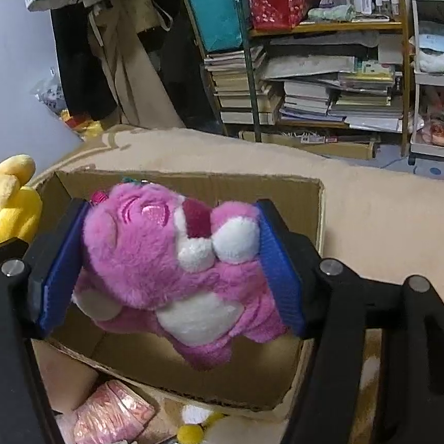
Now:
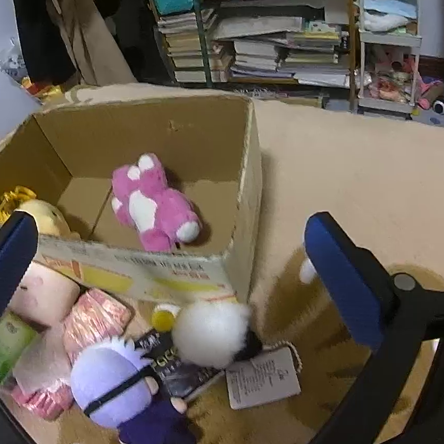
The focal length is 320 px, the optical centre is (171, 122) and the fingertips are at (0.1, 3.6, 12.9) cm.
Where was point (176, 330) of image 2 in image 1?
out of view
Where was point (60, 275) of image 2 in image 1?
[77, 362]
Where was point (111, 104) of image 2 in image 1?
[147, 173]
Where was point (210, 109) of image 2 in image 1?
[268, 189]
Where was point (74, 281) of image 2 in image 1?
[92, 368]
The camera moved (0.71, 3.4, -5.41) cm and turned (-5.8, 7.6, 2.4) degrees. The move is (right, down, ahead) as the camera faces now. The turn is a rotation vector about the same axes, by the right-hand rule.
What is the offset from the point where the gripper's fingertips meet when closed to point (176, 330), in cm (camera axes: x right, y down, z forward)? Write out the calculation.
Same point in image 1: out of view, so can't triangulate
Depth by eye ≈ 18.5 cm
Right of the camera ≈ 0.3 cm
Down from the camera ≈ 14.2 cm
Offset = (right, down, depth) − fingertips = (0.3, 14.2, 18.5) − (0.1, 3.6, 12.9) = (0.2, 10.6, 5.6) cm
Between the fingers? no
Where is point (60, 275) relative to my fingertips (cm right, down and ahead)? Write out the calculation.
Same point in image 1: (77, 362)
Lens distortion: too large to triangulate
Depth by eye ≈ 25.2 cm
Right of the camera ≈ -9.9 cm
Down from the camera ≈ 13.8 cm
Offset = (right, down, depth) − fingertips = (-9.9, 13.8, 25.2) − (0.1, 3.6, 12.9) = (-10.0, 10.2, 12.3) cm
Between the fingers? no
